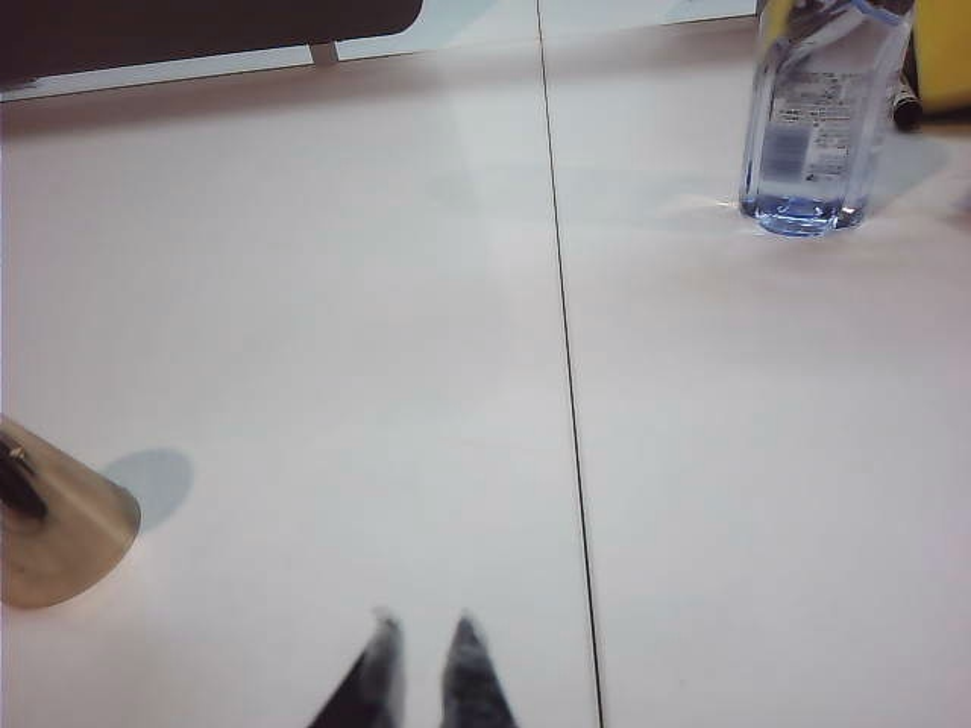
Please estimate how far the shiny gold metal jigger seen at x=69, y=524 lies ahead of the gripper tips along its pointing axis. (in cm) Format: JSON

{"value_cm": 10.6}

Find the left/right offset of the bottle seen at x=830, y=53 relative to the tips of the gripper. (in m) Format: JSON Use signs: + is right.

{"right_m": 0.147}

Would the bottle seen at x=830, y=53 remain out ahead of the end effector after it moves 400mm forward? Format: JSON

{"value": false}

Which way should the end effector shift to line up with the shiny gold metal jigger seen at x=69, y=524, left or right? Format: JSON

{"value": "left"}

